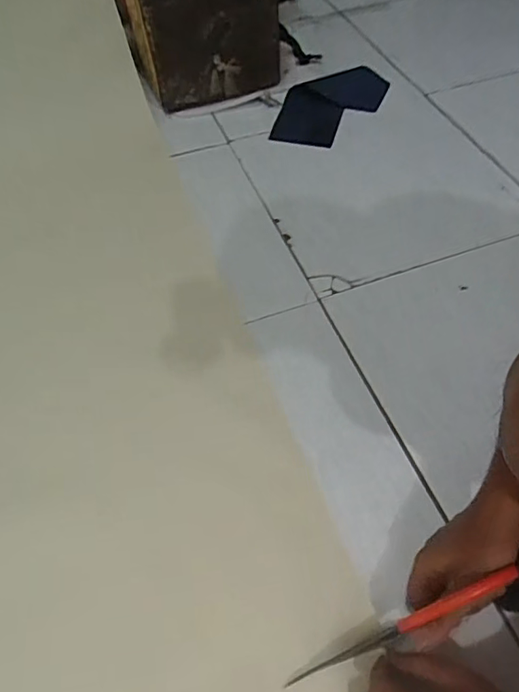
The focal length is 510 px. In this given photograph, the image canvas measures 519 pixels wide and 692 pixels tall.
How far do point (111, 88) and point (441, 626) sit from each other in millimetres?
941

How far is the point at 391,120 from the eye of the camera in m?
0.985

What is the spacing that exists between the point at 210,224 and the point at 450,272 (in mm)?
366

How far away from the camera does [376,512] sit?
20.40 inches

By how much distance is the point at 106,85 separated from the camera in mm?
925

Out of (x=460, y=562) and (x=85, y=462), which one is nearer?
(x=460, y=562)

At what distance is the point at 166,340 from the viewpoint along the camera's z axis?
2.170ft

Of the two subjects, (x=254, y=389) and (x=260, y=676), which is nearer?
(x=260, y=676)

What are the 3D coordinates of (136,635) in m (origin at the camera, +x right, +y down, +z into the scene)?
(-0.107, 0.258, 0.459)

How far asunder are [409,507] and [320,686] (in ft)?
0.606

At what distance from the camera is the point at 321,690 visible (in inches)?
16.67

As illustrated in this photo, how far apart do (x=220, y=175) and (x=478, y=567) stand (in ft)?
2.326

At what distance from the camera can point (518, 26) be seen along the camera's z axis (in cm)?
126.2

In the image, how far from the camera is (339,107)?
3.210 ft

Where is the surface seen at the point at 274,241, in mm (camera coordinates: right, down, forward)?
(25, -155, 775)

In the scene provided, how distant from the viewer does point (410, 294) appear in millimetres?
693

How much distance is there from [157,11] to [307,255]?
18.72 inches

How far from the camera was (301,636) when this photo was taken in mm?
455

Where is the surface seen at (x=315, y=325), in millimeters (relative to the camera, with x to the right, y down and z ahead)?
(76, -26, 675)

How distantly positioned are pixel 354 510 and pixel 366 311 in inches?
10.73

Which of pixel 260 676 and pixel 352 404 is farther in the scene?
pixel 352 404

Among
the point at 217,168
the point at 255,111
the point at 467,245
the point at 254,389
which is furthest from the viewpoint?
the point at 255,111

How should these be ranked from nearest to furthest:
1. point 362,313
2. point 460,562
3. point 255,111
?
point 460,562, point 362,313, point 255,111
